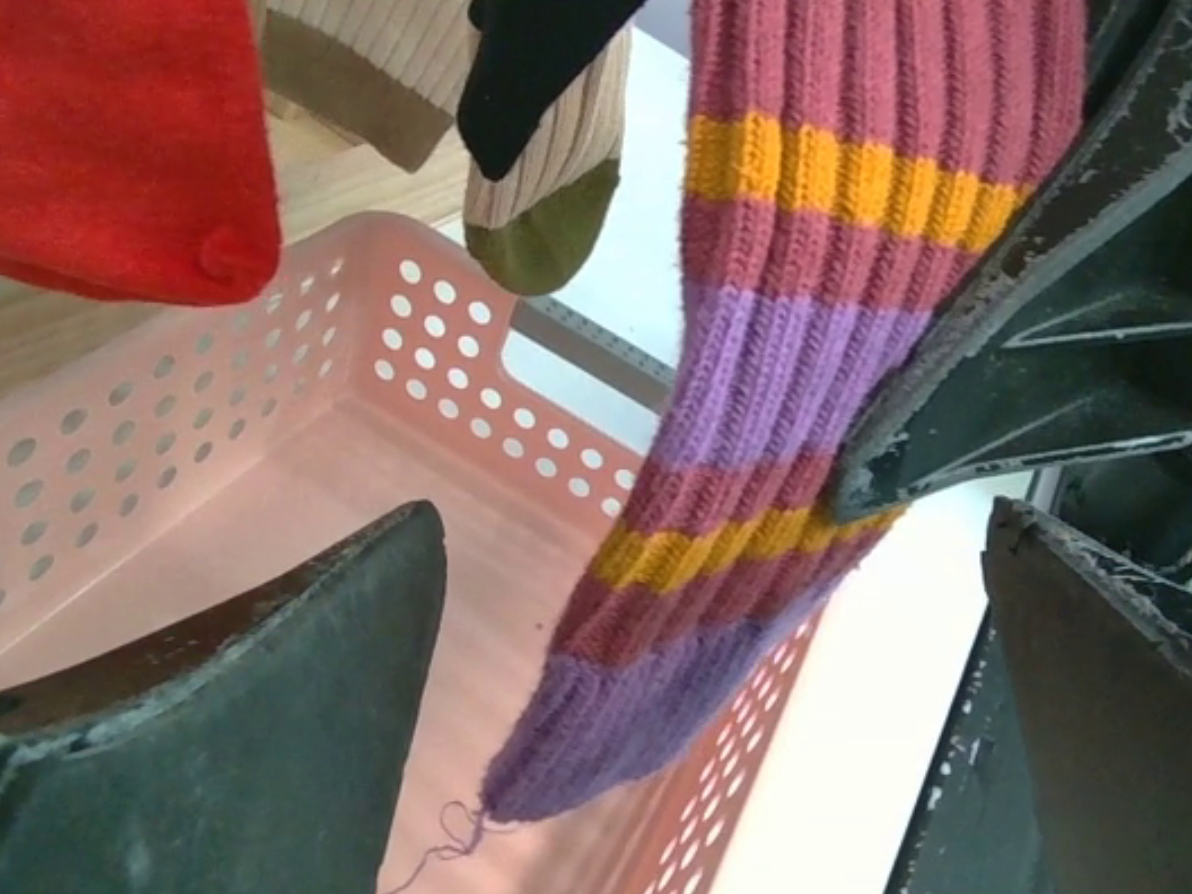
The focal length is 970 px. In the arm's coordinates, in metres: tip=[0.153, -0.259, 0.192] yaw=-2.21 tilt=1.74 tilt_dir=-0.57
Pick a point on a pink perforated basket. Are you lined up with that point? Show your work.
Pink perforated basket: at (177, 468)
Going straight down, the gripper lands at: (712, 521)
Error right in the image ≈ -0.123 m
Error up in the image ≈ 0.123 m
Image right, in the arm's axes = (cos(yaw), sin(yaw)) = (cos(-2.21), sin(-2.21)) = (-0.597, -0.803)
Image up, in the arm's axes = (-sin(yaw), cos(yaw)) = (0.803, -0.597)
Move = error right × image right + error up × image up = -0.123 × (-0.597, -0.803) + 0.123 × (0.803, -0.597) = (0.172, 0.025) m
Target = tip + move = (0.153, -0.259) + (0.172, 0.025) = (0.325, -0.234) m
Distance to move = √(0.172² + 0.025²) = 0.174 m
Lined up (within 0.02 m)? 0.174 ≥ 0.02, so no
